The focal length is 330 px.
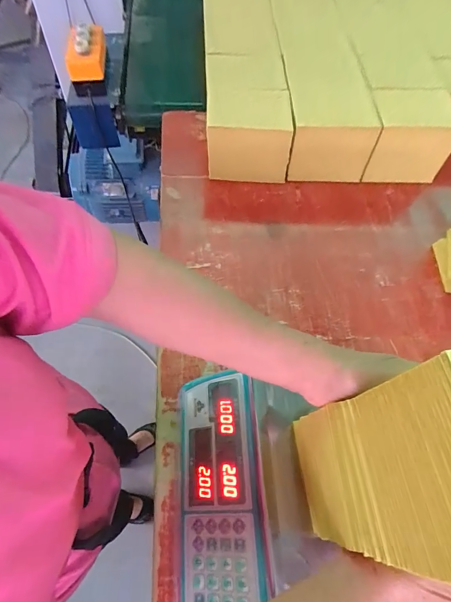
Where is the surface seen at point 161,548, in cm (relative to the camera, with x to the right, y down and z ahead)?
(-8.1, 31.7, 35.9)

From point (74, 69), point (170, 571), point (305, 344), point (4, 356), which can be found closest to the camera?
point (4, 356)

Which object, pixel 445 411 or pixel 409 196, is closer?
pixel 445 411

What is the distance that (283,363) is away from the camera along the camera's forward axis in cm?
28.3

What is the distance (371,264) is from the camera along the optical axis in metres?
0.658

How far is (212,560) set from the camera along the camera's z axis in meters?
0.317

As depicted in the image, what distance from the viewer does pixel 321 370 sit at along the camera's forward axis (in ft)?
0.894

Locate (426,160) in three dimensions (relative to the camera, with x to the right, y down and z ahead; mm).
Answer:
(405, -264, 757)

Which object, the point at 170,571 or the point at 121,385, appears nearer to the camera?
the point at 170,571

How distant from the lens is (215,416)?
1.327ft

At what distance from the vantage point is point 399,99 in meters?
0.768

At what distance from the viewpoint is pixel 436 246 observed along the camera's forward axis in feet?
2.258

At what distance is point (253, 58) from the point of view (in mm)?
784

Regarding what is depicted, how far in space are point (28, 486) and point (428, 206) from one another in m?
0.856

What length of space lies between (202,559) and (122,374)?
1.097m

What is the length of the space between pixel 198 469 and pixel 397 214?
0.648 metres

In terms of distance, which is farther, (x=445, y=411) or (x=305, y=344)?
(x=305, y=344)

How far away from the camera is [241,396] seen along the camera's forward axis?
0.404 metres

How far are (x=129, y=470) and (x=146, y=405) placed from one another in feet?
0.887

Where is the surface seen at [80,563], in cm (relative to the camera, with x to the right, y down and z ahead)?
(-18.1, 32.9, 34.4)

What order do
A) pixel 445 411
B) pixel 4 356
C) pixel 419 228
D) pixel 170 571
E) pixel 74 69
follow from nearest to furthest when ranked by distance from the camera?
pixel 445 411, pixel 4 356, pixel 170 571, pixel 419 228, pixel 74 69

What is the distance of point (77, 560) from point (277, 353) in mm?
351

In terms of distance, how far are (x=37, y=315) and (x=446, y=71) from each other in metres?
1.029
